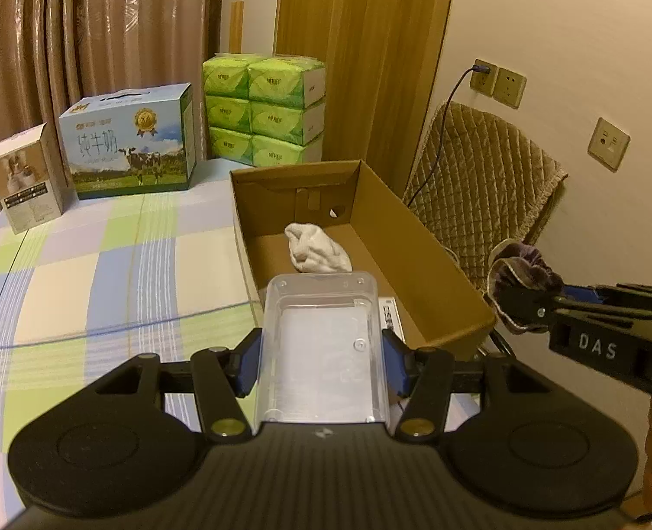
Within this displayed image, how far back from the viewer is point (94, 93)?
0.985 metres

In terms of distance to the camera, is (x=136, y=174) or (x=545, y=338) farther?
(x=545, y=338)

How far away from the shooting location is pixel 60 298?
1.238ft

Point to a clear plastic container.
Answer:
[322, 350]

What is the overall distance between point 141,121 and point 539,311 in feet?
2.101

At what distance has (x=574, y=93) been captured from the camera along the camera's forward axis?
47.2 centimetres

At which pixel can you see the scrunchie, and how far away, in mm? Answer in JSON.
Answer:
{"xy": [523, 272], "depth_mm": 175}

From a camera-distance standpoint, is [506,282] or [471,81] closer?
[506,282]

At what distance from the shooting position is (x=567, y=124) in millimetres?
519

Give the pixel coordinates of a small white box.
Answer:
(25, 185)

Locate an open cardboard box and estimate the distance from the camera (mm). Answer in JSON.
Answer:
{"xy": [419, 250], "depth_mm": 399}

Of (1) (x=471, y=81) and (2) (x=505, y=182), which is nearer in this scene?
(2) (x=505, y=182)

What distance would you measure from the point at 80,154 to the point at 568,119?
3.393ft

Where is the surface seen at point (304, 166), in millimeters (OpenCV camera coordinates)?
(-32, -147, 466)

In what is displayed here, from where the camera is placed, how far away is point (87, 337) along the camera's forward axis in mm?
345

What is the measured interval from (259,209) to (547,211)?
64.0 cm

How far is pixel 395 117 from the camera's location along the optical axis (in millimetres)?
873

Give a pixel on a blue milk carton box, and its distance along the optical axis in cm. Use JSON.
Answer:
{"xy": [131, 142], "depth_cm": 50.8}

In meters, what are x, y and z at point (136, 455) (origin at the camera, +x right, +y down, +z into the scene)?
(-0.036, 0.037, 0.046)

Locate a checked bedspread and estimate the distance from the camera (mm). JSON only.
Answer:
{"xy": [95, 276], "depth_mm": 421}

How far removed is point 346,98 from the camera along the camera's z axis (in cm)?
76.0

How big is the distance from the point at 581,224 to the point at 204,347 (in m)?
0.771

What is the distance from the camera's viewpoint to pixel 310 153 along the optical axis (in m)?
0.658
